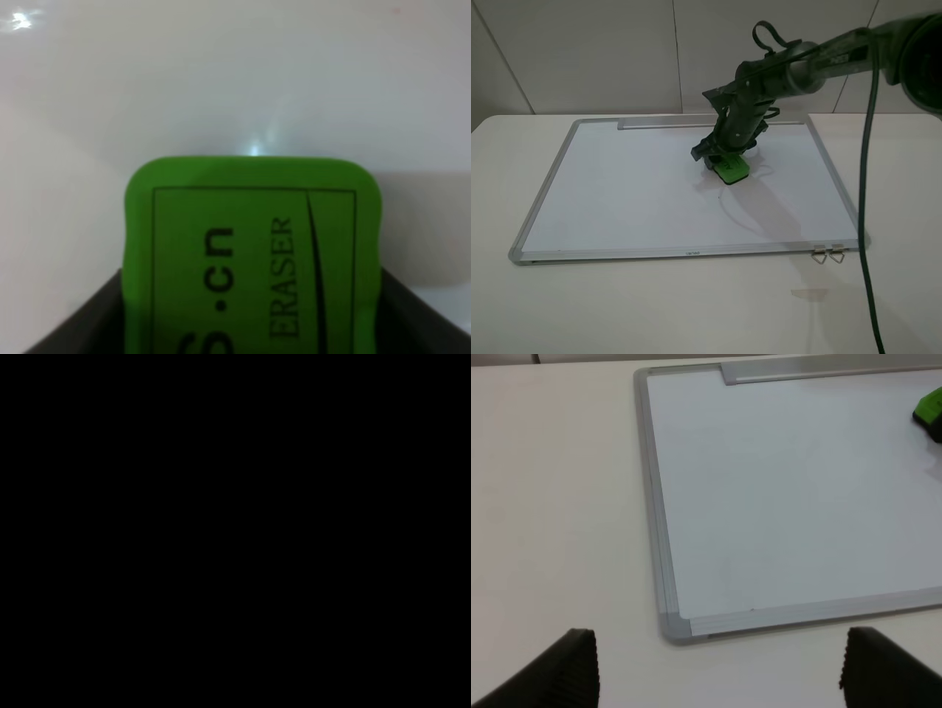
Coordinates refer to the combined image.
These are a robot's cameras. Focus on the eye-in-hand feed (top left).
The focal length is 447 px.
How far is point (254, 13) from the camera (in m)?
0.129
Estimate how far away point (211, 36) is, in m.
0.129
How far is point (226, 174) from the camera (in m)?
0.095
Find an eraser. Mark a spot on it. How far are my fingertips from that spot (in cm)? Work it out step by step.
Where the fingertips would meet: pixel (246, 290), depth ~ 12.0 cm
Eraser: pixel (254, 251), depth ~ 9.4 cm
Ahead = object depth - fingertip depth = 9.4 - 12.0 = -2.6 cm
Right of the fingertips ~ 0.1 cm
Down from the fingertips ~ -1.4 cm
Straight-line distance = sqrt(ahead**2 + right**2 + down**2) = sqrt((-2.6)**2 + 0.1**2 + (-1.4)**2) = 3.0 cm
